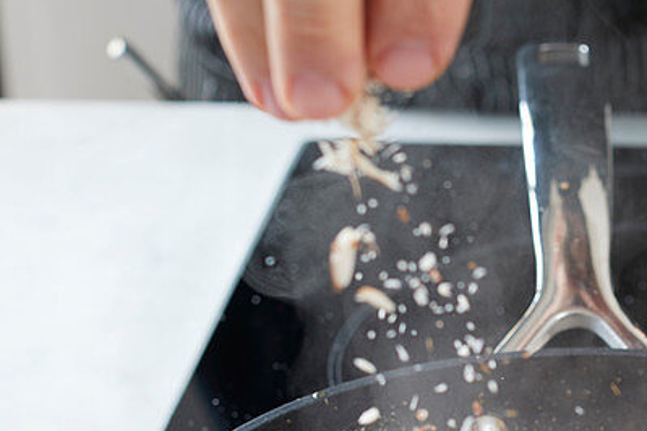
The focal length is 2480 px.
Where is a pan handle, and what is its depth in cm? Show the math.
Pixel: (568, 203)
Opposite edges: (557, 46), (579, 328)
Size in the image = √((579 − 557)² + (328 − 46)²) = 283 px
Actual size ≈ 9.4 cm
Depth = focal length × actual size / size in the image = 2480 × 9.4 / 283 = 82.4 cm
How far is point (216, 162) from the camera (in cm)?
101.1
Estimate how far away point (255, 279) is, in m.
0.906
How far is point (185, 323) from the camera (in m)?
0.884
